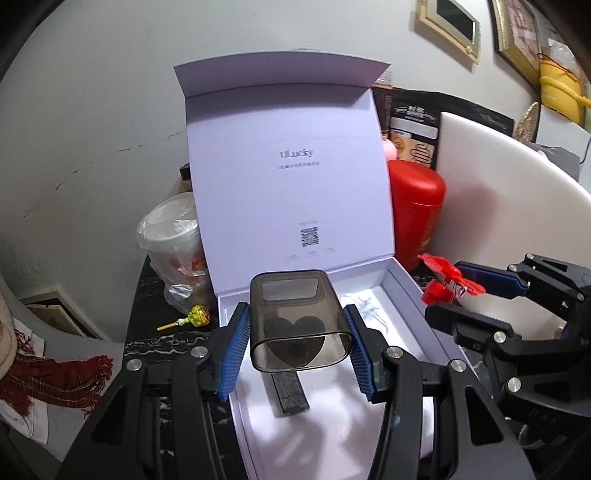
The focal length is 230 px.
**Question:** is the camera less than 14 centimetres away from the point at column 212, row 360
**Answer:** yes

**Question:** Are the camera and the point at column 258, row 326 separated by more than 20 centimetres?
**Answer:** no

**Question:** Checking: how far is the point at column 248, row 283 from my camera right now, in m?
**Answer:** 0.237 metres

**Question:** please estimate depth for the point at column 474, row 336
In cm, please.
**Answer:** 8.0 centimetres

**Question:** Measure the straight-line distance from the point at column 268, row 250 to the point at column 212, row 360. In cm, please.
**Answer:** 16.7 centimetres

